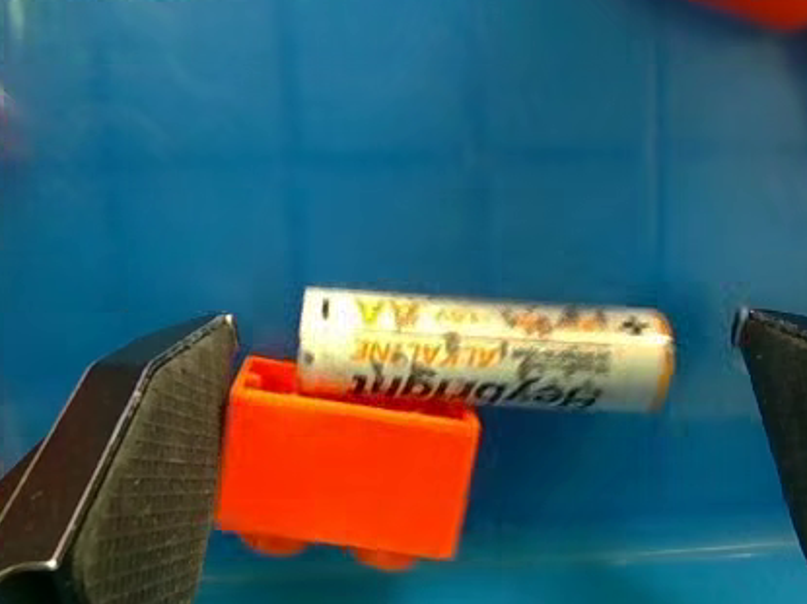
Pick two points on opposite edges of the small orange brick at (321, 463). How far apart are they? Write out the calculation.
True size ≈ 3.1 cm
Edge pixels: (224, 447), (470, 488)
Apparent size = sqrt((470 - 224)^2 + (488 - 447)^2) = 249 px
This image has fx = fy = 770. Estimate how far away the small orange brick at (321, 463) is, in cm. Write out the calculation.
Distance = focal length * true size / apparent size = 770 * 3.1 / 249 = 9.6 cm
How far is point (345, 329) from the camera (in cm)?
9.6
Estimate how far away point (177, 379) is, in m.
0.083
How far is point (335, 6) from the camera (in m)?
0.103
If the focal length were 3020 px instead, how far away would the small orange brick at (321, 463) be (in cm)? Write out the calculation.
Distance = focal length * true size / apparent size = 3020 * 3.1 / 249 = 37.6 cm
